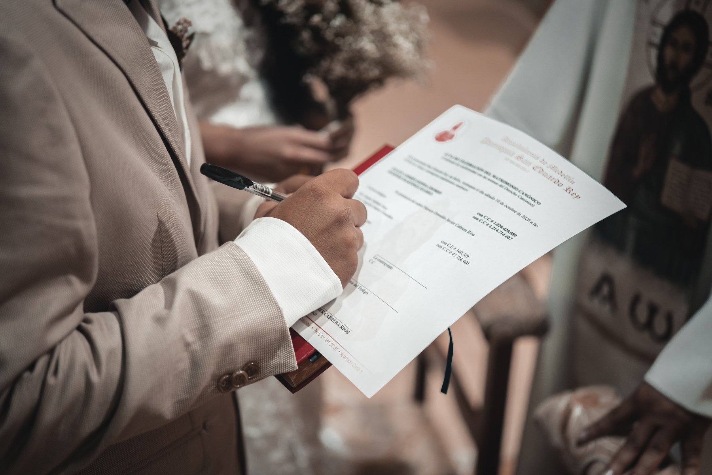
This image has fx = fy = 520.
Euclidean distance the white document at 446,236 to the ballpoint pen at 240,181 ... 19 centimetres
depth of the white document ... 47 centimetres
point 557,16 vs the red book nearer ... the red book
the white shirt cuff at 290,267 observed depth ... 42 centimetres
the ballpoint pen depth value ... 46 centimetres
